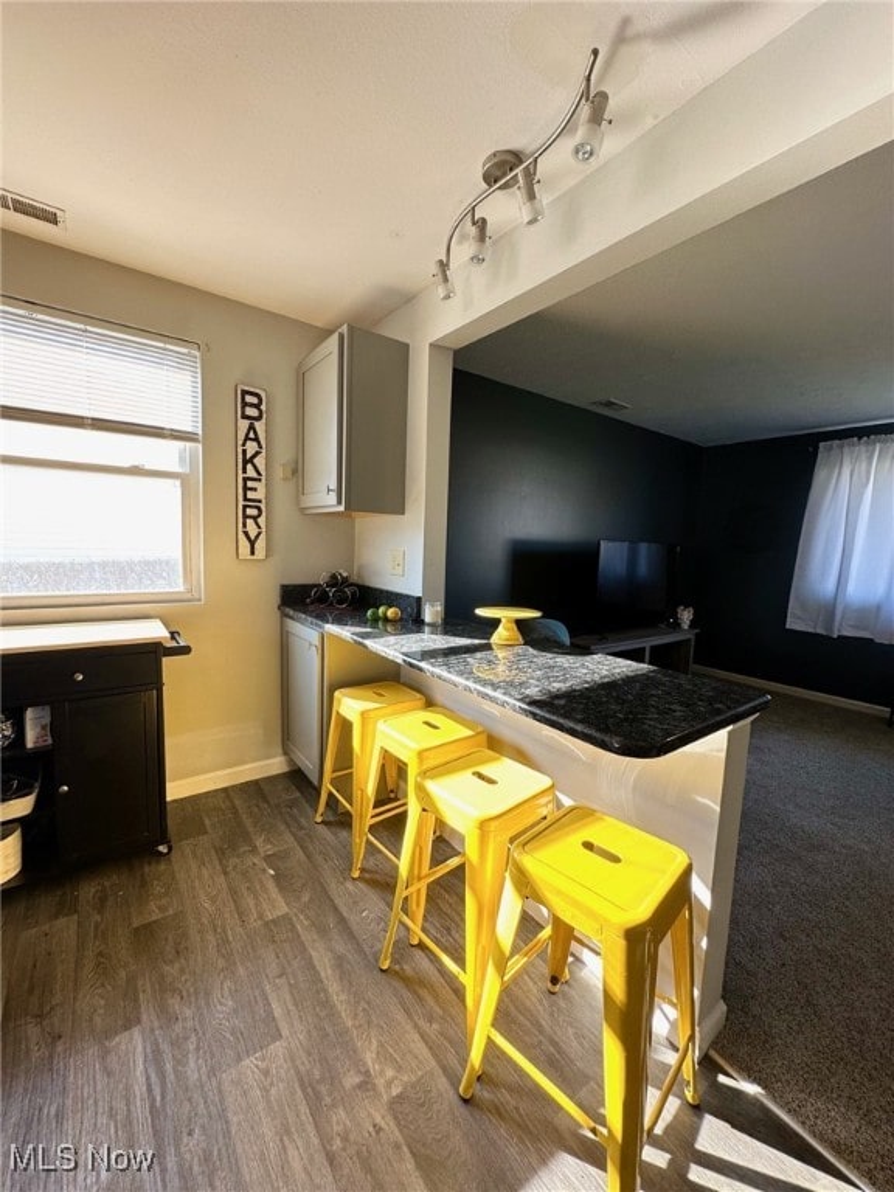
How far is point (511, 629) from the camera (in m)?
1.740
